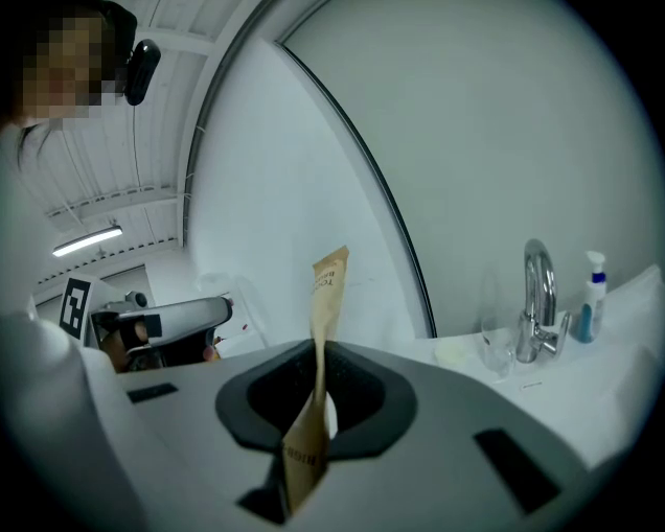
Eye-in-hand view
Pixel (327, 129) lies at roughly thirty-six centimetres from the camera.
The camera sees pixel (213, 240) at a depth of one hundred fifteen centimetres.
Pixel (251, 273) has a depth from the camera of eighty-two centimetres.
